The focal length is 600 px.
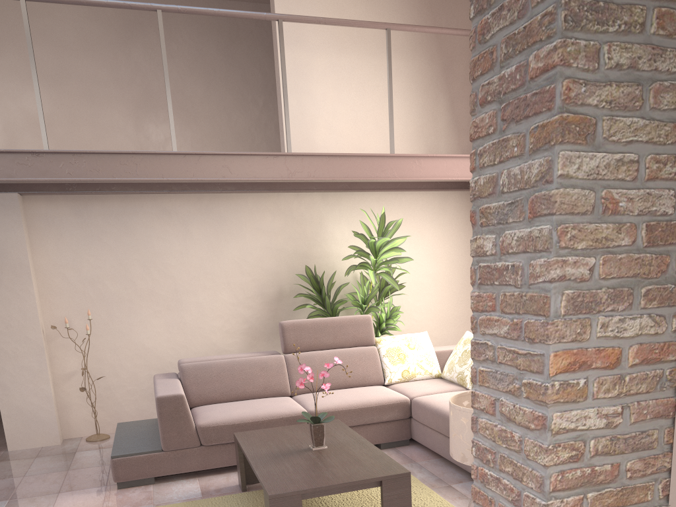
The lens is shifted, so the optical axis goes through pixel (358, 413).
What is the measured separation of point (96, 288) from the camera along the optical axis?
5094mm

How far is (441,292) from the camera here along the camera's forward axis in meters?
6.14

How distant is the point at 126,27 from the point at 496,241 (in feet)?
21.4

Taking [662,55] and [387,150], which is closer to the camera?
[662,55]

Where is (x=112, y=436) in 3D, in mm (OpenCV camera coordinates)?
(-2168, 200, 5280)

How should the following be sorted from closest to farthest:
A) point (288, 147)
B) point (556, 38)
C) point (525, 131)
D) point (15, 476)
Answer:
point (556, 38) < point (525, 131) < point (15, 476) < point (288, 147)

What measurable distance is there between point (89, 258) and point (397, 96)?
320 cm

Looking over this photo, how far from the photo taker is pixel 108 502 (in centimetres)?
370

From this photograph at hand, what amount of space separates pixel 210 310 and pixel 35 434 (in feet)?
5.90

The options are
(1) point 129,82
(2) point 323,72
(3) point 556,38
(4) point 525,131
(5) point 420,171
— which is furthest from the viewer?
(1) point 129,82

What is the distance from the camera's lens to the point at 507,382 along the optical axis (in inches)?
65.8

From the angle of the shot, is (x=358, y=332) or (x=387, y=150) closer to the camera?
(x=358, y=332)

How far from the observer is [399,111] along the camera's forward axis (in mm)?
5715

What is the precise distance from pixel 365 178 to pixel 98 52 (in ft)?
11.9

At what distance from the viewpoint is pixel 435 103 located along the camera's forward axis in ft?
19.1

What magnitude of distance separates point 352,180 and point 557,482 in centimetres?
397

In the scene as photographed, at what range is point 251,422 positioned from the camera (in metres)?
4.08

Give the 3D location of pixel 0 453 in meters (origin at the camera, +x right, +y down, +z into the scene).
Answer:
(-2.92, 0.33, 4.90)

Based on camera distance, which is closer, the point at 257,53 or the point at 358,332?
the point at 358,332

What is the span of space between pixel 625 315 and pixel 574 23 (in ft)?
2.23

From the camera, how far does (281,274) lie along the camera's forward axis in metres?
5.58

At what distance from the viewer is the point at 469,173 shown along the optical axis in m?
5.22

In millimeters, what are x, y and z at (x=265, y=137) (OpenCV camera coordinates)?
(-1088, -3218, 6984)
